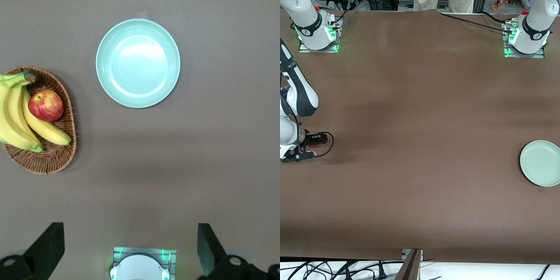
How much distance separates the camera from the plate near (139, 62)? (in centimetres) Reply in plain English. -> The plate near (139, 62) sits about 54.3 centimetres away.
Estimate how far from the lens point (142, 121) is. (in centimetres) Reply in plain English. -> 58.5 centimetres from the camera.
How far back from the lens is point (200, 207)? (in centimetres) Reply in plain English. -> It's roughly 63.5 centimetres from the lens.
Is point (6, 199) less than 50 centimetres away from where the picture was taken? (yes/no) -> No.
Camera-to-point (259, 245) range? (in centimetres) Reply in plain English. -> Its depth is about 65.1 centimetres.
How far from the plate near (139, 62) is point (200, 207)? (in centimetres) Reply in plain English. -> It comes to 42.5 centimetres.
